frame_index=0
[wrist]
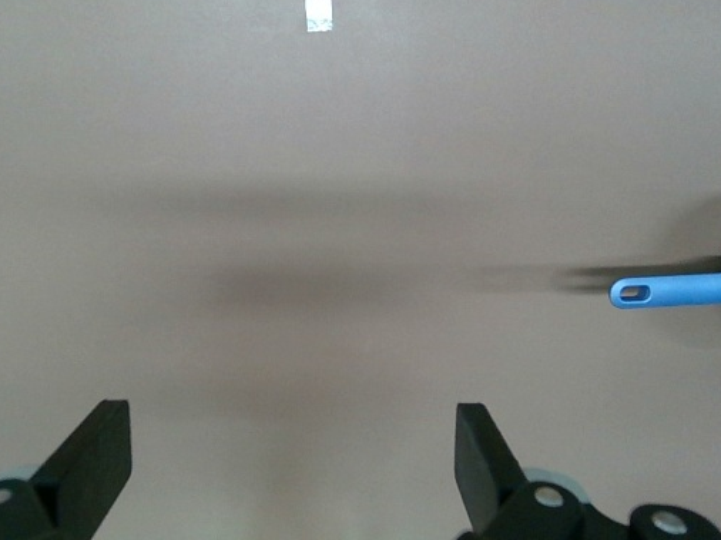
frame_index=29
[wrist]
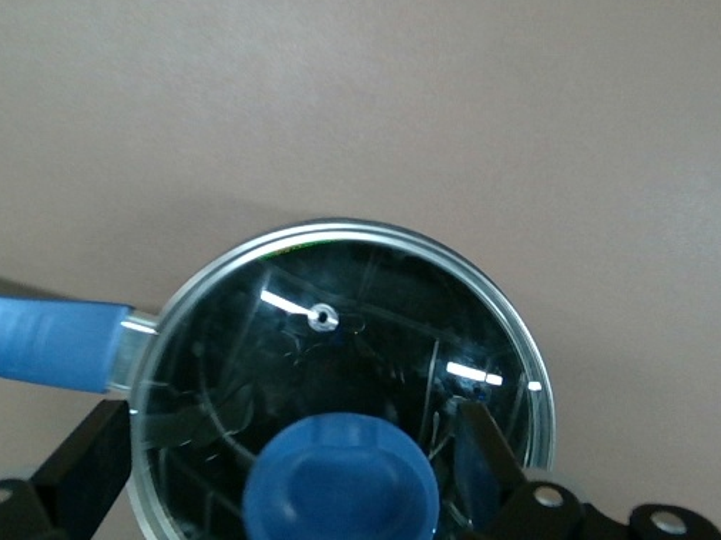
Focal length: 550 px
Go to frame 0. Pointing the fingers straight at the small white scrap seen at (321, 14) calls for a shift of 0 centimeters to the right and 21 centimeters up.
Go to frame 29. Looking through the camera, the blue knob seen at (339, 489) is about 16 centimeters away.
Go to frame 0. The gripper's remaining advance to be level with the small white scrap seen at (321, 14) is 38 centimeters.
